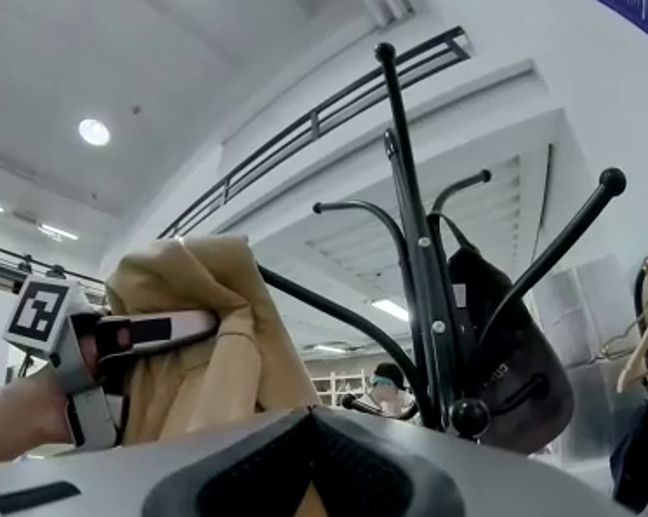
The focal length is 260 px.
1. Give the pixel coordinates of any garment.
column 238, row 382
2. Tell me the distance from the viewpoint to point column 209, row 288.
~20.3 cm
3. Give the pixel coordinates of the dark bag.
column 506, row 368
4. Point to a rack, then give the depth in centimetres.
column 414, row 247, 28.0 cm
